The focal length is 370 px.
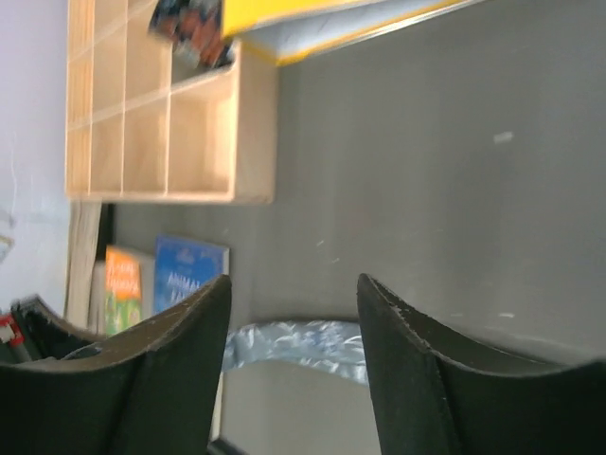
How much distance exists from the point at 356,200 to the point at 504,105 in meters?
0.12

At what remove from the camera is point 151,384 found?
6.9 centimetres

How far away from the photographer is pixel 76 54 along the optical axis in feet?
1.90

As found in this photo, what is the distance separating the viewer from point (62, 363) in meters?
0.06

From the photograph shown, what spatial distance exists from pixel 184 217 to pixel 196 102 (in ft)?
0.45

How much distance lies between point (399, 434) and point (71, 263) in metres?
0.58

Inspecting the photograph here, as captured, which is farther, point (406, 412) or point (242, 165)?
point (242, 165)

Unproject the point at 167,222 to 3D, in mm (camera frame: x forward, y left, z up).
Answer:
(478, 175, 11)

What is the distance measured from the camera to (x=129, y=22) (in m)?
0.45

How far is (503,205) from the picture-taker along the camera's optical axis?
0.22 metres

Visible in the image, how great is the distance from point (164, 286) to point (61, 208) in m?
0.32

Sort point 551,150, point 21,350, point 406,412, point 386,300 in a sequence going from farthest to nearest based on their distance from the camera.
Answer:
point 21,350 → point 551,150 → point 386,300 → point 406,412

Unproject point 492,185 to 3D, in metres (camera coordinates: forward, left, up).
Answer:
(0.227, -0.117, 0.028)

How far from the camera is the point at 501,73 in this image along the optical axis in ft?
0.73

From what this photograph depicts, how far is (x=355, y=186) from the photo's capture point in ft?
0.96

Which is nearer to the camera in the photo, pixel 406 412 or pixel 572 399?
pixel 572 399

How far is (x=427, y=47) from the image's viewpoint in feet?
0.83
